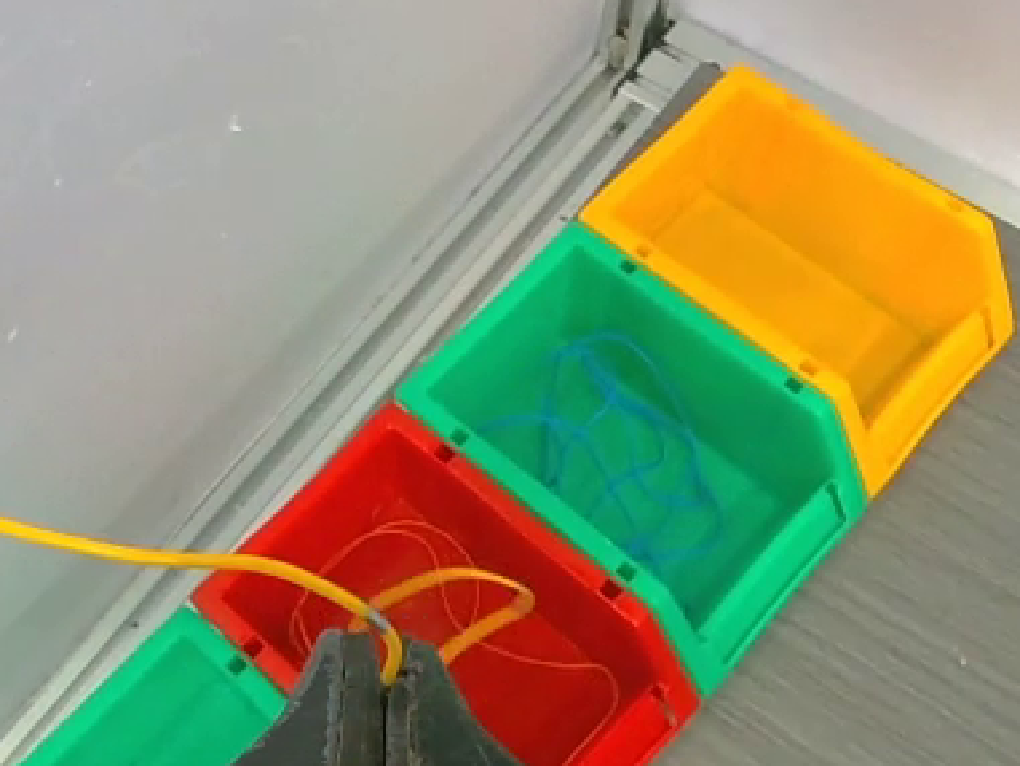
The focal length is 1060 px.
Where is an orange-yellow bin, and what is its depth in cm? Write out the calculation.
Pixel: (858, 271)
Edge pixels: (681, 120), (962, 388)
Apparent size = sqrt((962 - 681)**2 + (388 - 120)**2) = 388 px
Real size ~ 18.0 cm
Distance = focal length * real size / apparent size = 1060 * 18.0 / 388 = 49.2 cm
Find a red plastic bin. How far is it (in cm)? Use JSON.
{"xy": [576, 686], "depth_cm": 47.8}
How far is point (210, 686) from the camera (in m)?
0.469
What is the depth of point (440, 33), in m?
0.481
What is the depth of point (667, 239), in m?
0.555
